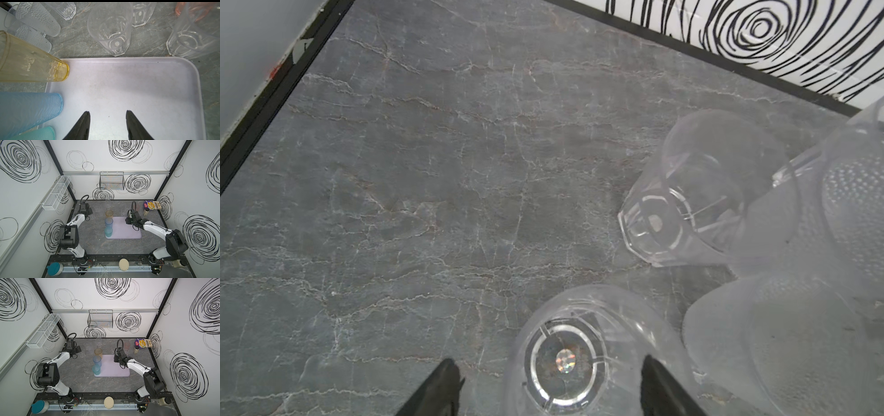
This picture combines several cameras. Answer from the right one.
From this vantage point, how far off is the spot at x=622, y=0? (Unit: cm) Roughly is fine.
Approx. 33 centimetres

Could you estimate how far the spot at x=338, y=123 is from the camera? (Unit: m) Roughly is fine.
Approx. 0.23 metres

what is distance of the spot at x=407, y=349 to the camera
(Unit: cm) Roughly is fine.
Approx. 20 centimetres

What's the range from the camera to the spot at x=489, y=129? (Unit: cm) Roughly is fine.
Approx. 25 centimetres

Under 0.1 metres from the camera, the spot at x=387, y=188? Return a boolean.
False

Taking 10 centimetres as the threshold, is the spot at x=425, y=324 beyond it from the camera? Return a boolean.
True

